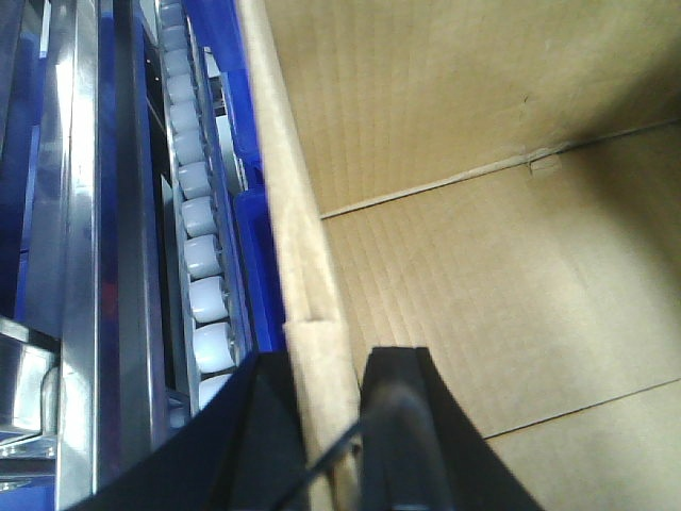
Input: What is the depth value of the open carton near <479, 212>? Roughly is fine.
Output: 0.33 metres
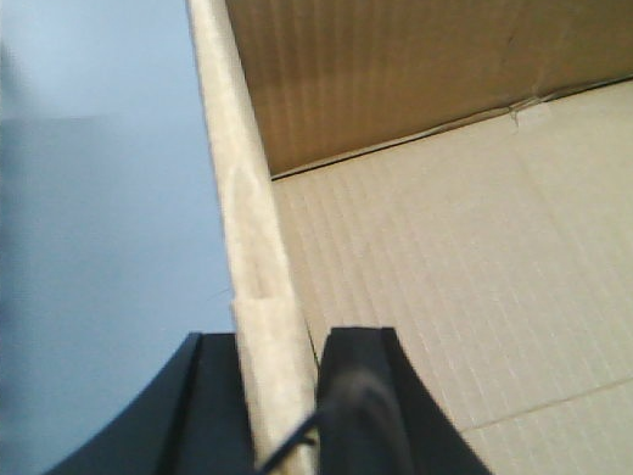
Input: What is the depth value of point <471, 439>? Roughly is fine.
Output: 0.28 metres
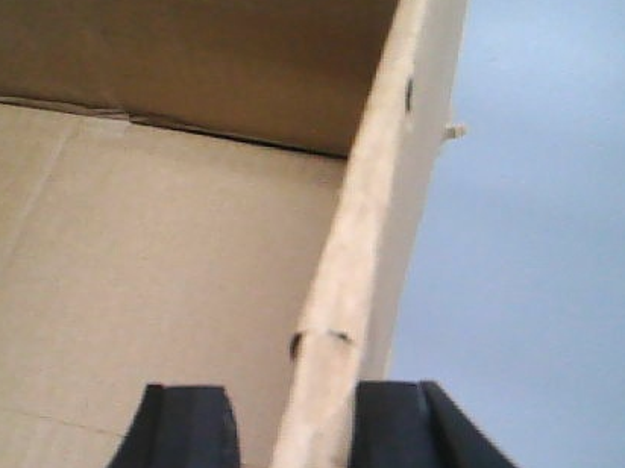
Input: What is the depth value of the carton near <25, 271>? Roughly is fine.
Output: 0.32 metres
